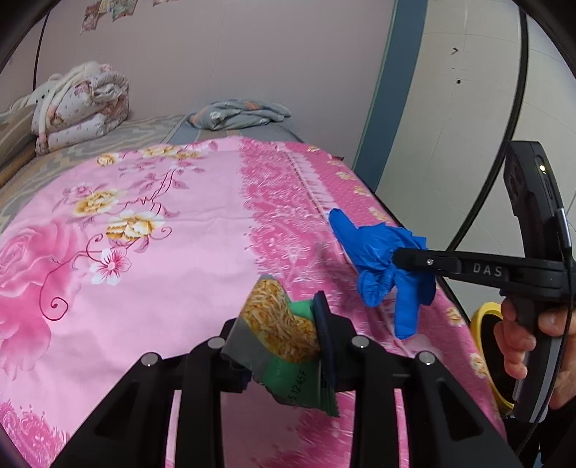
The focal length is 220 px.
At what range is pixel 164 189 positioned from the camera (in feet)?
1.214

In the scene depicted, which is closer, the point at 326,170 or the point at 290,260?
the point at 290,260

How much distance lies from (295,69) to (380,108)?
670 mm

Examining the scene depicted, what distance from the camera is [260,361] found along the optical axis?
7.2cm

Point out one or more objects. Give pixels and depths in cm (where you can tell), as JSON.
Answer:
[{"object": "pink flowered bedsheet", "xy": [141, 252], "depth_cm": 24.3}, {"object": "grey cloth", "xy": [239, 113], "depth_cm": 98.1}, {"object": "green noodle wrapper", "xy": [283, 325], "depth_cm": 8.8}, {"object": "folded floral quilt", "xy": [79, 103]}, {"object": "yellow-rimmed bin", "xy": [491, 358]}, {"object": "glove", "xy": [378, 259], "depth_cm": 18.0}]

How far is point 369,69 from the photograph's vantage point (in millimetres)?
1270

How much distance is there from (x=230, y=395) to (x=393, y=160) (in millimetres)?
1503

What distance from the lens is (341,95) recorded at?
1.398m

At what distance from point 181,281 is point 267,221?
0.158 m

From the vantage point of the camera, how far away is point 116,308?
180 millimetres

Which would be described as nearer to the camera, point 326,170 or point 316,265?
point 316,265

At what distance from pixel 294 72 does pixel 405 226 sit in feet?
4.106

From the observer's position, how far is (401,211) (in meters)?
1.247

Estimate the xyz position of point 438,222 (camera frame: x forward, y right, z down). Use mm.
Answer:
(961, 767, -67)

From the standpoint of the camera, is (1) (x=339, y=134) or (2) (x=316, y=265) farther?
(1) (x=339, y=134)

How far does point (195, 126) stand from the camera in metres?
0.934

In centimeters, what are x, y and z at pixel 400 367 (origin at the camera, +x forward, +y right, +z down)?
(6.2, 4.1, 4.7)

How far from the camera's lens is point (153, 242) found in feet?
0.853
